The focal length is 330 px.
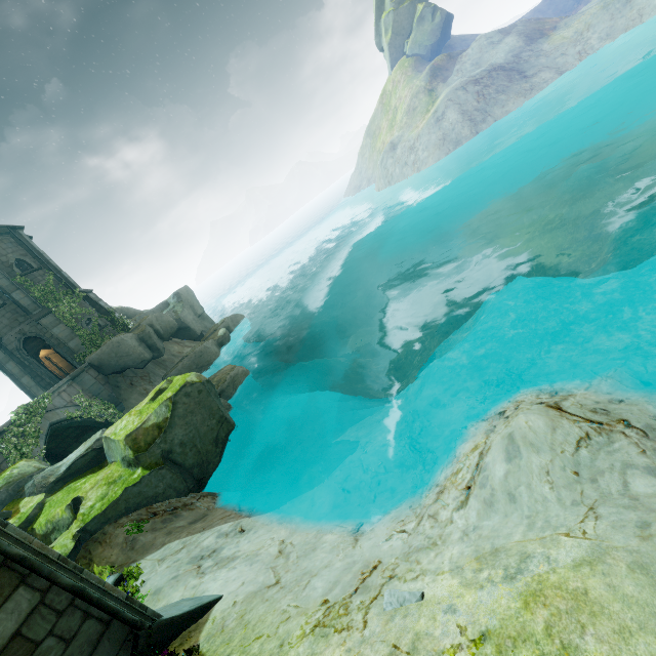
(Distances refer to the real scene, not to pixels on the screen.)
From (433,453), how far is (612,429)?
2978 millimetres

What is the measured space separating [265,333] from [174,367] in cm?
3234

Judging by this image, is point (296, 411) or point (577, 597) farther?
point (296, 411)

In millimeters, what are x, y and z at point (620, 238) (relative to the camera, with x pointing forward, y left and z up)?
(13586, -12121, 3715)

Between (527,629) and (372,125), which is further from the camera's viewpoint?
(372,125)

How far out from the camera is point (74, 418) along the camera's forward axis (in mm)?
16531

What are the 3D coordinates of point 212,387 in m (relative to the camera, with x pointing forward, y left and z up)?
(10.72, 3.77, -1.96)

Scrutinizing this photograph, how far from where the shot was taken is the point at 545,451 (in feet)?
14.1

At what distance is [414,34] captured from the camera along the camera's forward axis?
49.6 m

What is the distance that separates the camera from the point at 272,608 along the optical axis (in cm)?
451

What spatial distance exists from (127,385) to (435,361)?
2046 centimetres

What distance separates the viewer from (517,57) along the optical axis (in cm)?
3180

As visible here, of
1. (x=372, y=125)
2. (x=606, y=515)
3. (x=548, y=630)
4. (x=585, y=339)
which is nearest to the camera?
(x=548, y=630)

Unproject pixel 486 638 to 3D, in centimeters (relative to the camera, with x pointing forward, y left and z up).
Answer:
(279, -135, -264)

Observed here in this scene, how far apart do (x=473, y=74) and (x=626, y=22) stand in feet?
37.5

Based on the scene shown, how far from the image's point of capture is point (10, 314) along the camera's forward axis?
66.9ft

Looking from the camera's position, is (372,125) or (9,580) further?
(372,125)

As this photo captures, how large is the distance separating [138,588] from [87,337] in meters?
20.7

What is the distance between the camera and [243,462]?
11.8 m

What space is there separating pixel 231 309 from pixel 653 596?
82011 millimetres

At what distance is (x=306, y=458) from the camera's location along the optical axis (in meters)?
9.84

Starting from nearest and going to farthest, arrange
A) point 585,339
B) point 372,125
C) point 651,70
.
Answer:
point 585,339 → point 651,70 → point 372,125

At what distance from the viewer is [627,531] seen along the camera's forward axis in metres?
3.05
